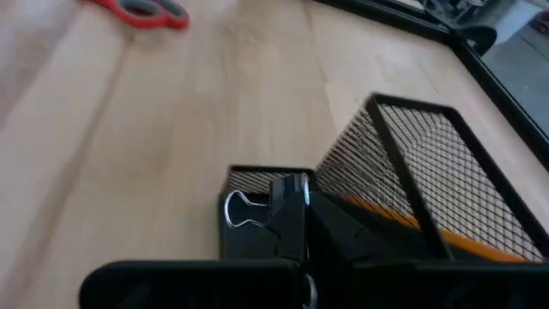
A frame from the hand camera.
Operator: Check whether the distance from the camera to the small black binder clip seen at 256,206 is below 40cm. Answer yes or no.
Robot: yes
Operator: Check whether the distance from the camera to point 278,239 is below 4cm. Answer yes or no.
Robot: no
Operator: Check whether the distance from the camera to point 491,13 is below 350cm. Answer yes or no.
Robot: yes
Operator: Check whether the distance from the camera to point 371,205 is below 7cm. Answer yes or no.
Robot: no
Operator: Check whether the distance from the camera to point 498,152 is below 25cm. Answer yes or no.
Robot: no
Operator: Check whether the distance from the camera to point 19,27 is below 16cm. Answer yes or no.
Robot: no
